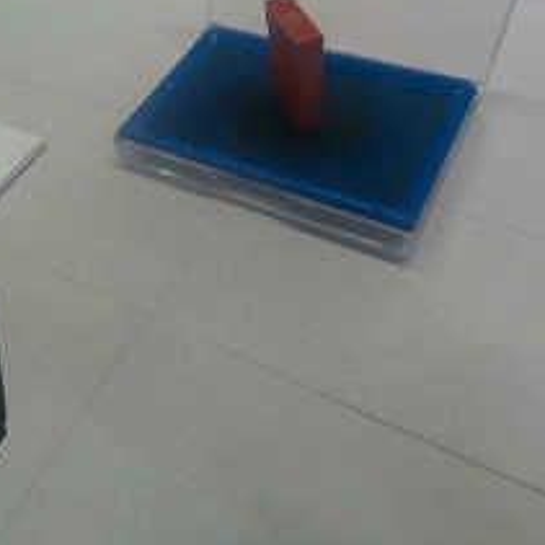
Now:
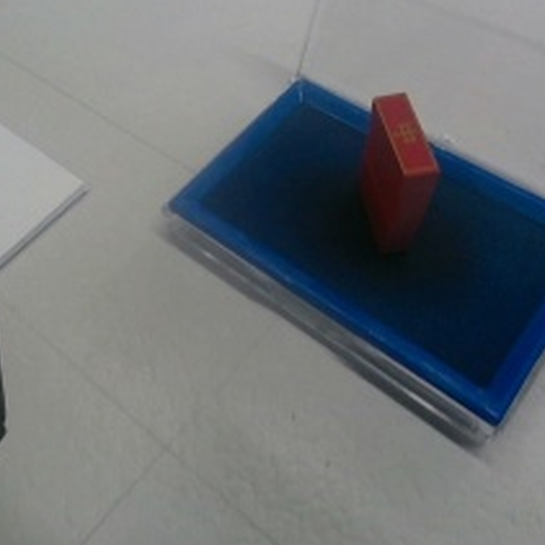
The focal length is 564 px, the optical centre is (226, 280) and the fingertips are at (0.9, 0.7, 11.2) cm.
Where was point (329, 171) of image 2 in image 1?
[247, 85]
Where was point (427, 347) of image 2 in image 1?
[348, 188]
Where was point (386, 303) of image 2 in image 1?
[310, 165]
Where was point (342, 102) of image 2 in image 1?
[250, 37]
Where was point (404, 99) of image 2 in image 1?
out of view
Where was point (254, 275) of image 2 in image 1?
[201, 170]
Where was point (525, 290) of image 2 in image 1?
[417, 135]
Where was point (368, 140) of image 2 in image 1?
[269, 44]
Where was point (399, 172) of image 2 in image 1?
[293, 44]
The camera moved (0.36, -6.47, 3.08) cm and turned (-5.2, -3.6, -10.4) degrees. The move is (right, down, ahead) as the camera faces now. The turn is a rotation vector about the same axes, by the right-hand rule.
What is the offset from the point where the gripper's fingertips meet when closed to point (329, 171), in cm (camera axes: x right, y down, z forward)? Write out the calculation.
Same point in image 1: (247, 85)
Lens distortion: small
With the camera's turn undone = (247, 85) rotated by (5.2, 3.6, 10.4) degrees = (325, 35)
Parallax in y = 35 − 171 = -136 px
Pixels from centre = 35 − 280 = -245 px
Depth = (focal length × move down − pixels from centre × move ahead) ÷ parallax = (564 × (-6.47) − (-245) × 3.08) ÷ (-136) = (-3649.08 − (-754.6)) ÷ (-136) = -2894.48 ÷ (-136) = 21.3 cm
Right of the camera = (x − centre x) × depth ÷ focal length = (329 − 226) × 21.3 ÷ 564 = 3.9 cm
Down from the camera = (y − centre y) × depth ÷ focal length = (171 − 280) × 21.3 ÷ 564 = -4.1 cm
Offset = (right, down, depth) − fingertips = (3.9, -4.1, 21.3) − (0.9, 0.7, 11.2) = (3.0, -4.8, 10.1) cm
Between the fingers? no
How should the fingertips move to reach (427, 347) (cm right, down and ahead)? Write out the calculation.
Same point in image 1: (348, 188)
Lens distortion: small
With the camera's turn undone = (348, 188) rotated by (5.2, 3.6, 10.4) degrees = (408, 161)
Parallax in y = 161 − 347 = -186 px
Pixels from centre = 161 − 280 = -119 px
Depth = (focal length × move down − pixels from centre × move ahead) ÷ parallax = (564 × (-6.47) − (-119) × 3.08) ÷ (-186) = (-3649.08 − (-366.52)) ÷ (-186) = -3282.56 ÷ (-186) = 17.6 cm
Right of the camera = (x − centre x) × depth ÷ focal length = (427 − 226) × 17.6 ÷ 564 = 6.3 cm
Down from the camera = (y − centre y) × depth ÷ focal length = (347 − 280) × 17.6 ÷ 564 = 2.1 cm
Offset = (right, down, depth) − fingertips = (6.3, 2.1, 17.6) − (0.9, 0.7, 11.2) = (5.4, 1.4, 6.4) cm
Between the fingers? no
